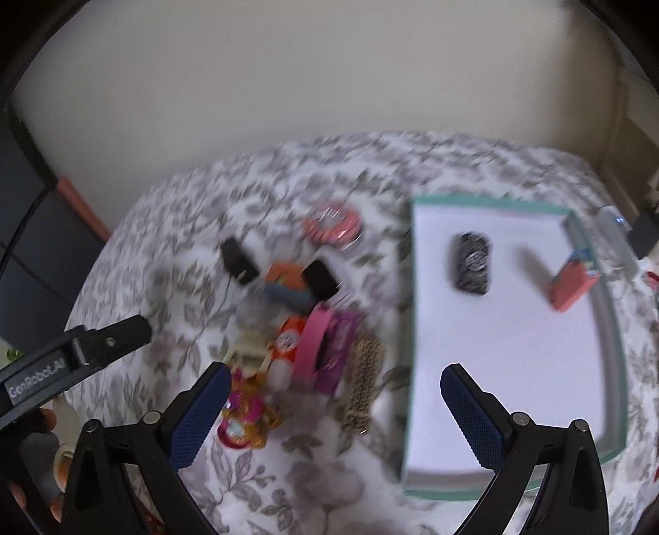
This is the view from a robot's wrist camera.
1. At what distance from the camera does the surface at (157, 244) appear?
0.428 meters
2. Depth order question: does the surface at (546, 368) come after the surface at (313, 202) going away from the camera?
no
3. How far off is the surface at (446, 315) from whoever took this picture?
0.219 meters
4. From the camera, how far is the surface at (377, 429)?
0.187 meters
